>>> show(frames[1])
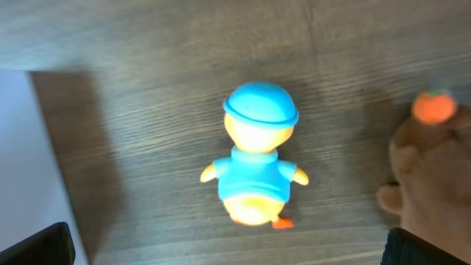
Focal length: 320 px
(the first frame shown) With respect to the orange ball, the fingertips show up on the left side of the frame.
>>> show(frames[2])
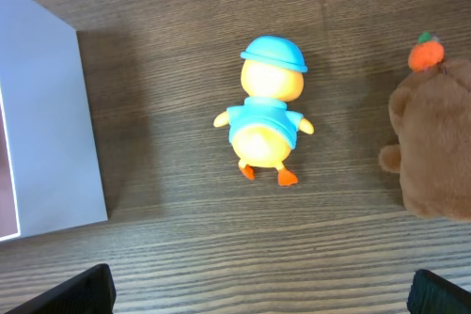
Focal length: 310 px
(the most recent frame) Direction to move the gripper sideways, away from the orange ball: left.
